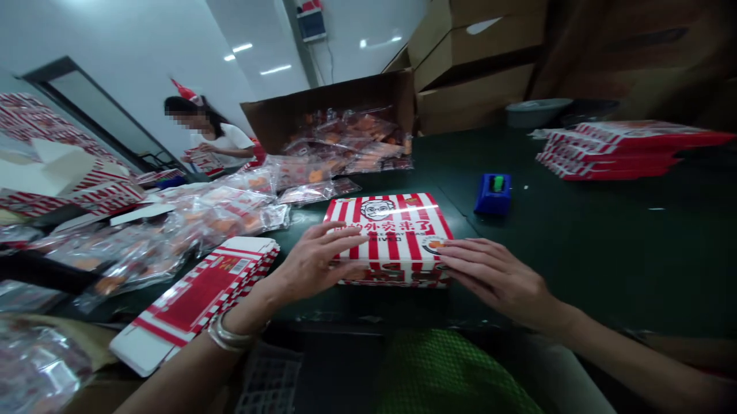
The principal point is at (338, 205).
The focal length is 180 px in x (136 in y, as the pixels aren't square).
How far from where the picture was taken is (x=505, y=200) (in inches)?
16.19

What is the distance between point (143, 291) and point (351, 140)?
95.1 centimetres

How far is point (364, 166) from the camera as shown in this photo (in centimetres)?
79.1

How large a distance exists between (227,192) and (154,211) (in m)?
0.410

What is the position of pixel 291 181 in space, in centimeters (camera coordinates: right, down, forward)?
(-19.0, -12.9, 73.8)

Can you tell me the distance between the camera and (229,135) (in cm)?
127.8

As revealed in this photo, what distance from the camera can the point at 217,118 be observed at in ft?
4.067

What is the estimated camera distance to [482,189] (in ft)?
1.523

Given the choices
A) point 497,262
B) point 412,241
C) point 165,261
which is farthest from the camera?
point 165,261

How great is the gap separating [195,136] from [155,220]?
2.973ft

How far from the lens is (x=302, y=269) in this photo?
0.206m

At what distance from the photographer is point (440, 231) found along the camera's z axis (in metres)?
0.272

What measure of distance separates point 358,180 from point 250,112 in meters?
0.569

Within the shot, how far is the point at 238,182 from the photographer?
31.15 inches

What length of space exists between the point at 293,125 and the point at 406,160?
0.635 meters

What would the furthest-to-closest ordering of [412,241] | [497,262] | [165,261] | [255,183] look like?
[255,183], [165,261], [412,241], [497,262]

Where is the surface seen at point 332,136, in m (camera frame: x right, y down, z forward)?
(-0.026, -0.458, 0.909)

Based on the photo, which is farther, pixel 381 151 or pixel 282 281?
pixel 381 151

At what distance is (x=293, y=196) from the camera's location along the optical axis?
691 millimetres

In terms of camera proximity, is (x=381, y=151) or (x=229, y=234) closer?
(x=229, y=234)

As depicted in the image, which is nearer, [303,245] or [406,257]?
[303,245]

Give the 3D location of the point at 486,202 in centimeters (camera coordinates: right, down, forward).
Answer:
(34.7, -1.1, 42.4)

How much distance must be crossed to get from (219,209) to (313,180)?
35.2 centimetres
